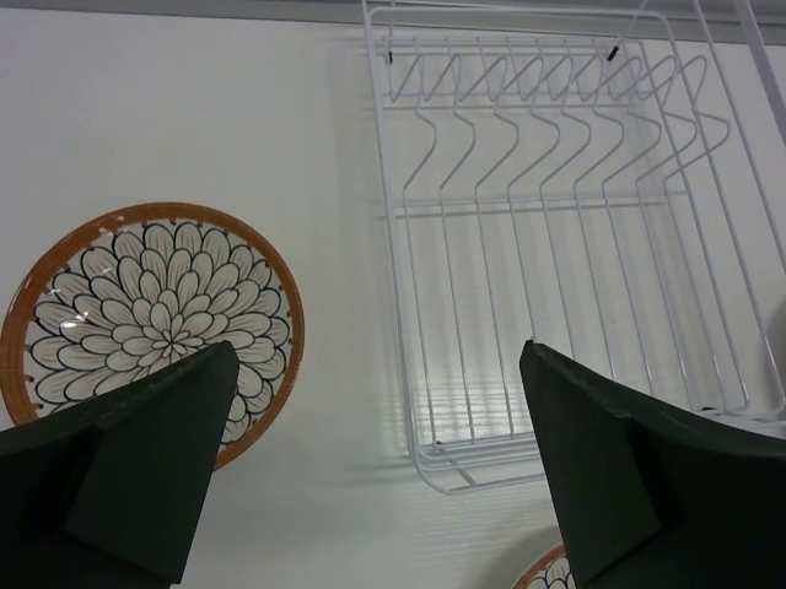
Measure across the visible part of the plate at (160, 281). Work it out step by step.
Real size ≈ 20.1 cm
Opposite edges: (17, 295), (301, 356)
Size in the image = sqrt((301 - 17)^2 + (356 - 295)^2) = 290 px
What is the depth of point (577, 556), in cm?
10.4
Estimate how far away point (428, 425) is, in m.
0.370
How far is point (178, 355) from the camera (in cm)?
36.0
